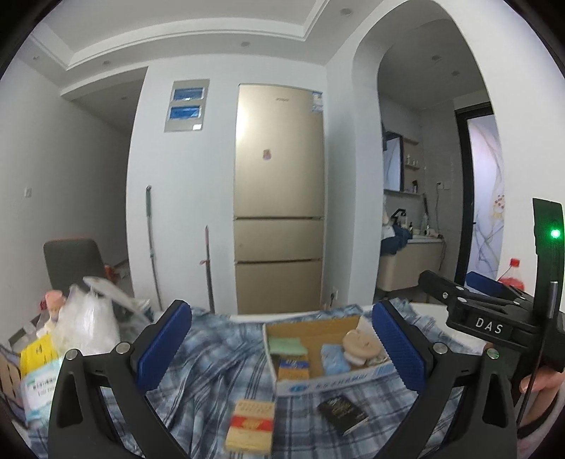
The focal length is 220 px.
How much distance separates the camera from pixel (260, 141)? Roughly 111.7 centimetres
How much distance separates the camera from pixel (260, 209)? Roughly 117.4 centimetres
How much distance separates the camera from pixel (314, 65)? Roughly 158.6 centimetres
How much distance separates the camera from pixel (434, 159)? Roughly 181.1 centimetres
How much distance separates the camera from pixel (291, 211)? Roughly 121.1 centimetres
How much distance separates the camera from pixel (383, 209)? Roughly 146.0 centimetres
